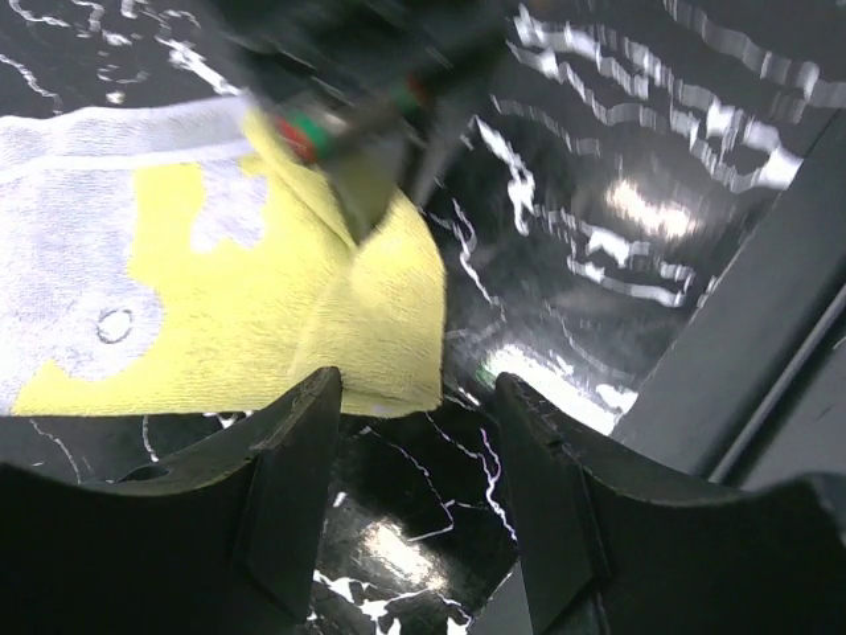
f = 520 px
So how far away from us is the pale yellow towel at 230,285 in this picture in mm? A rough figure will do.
204

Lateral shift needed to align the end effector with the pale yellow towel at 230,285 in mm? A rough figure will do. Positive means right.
-76

